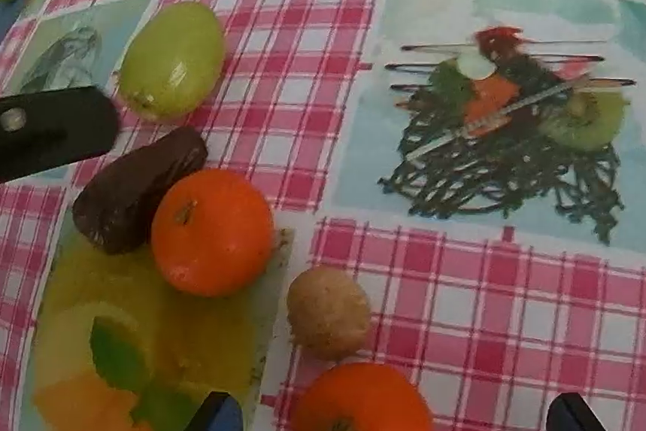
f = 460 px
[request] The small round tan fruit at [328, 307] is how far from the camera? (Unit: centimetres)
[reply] approx. 12.0 cm
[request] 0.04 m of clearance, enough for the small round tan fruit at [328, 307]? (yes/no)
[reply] yes
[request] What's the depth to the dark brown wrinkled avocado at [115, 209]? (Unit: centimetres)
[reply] approx. 12.9 cm
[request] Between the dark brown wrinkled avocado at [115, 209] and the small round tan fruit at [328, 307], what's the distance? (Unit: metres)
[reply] approx. 0.079 m
